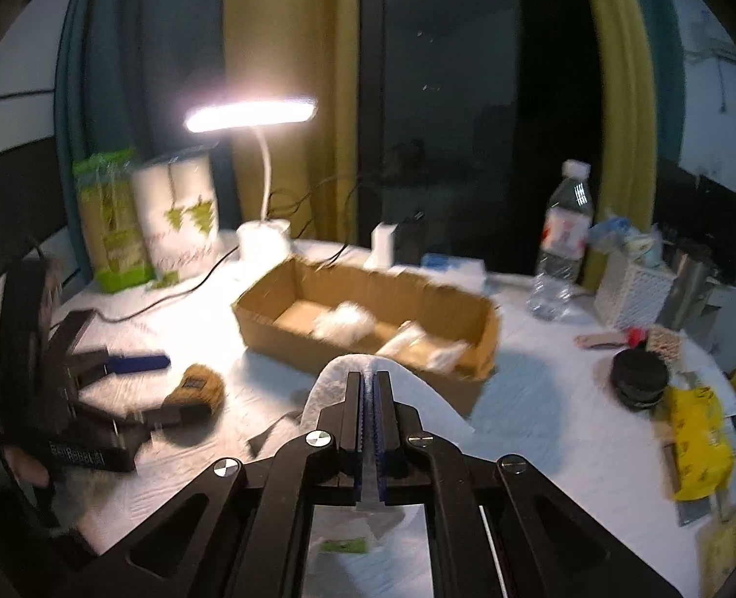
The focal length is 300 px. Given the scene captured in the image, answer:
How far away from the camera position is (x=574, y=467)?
0.189 metres

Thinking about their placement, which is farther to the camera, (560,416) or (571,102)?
(571,102)

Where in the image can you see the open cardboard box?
(487,333)

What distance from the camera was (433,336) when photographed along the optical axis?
0.349 meters

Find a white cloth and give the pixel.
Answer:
(421, 396)

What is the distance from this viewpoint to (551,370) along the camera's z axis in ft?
0.971

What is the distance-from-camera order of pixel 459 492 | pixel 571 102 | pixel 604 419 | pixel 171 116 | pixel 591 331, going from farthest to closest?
1. pixel 571 102
2. pixel 171 116
3. pixel 591 331
4. pixel 604 419
5. pixel 459 492

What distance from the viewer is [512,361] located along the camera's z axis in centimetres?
31.4

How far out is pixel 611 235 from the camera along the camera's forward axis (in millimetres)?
351

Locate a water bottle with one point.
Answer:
[563, 240]

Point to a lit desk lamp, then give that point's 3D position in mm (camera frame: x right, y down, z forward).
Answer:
(252, 114), at (-131, -210, 275)

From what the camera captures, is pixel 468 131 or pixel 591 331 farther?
pixel 468 131

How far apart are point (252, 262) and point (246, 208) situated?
221mm

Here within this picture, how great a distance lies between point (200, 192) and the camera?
16.27 inches

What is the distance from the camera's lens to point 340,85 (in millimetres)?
486

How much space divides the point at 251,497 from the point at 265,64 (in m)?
0.653

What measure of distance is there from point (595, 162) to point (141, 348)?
118.4 cm

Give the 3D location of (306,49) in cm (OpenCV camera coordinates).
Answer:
(-12.6, -51.9, 45.4)

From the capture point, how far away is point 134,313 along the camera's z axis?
14.59 inches

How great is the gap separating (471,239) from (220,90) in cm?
81.4

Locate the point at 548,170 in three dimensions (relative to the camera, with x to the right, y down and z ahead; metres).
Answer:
(0.562, -0.400, 0.749)
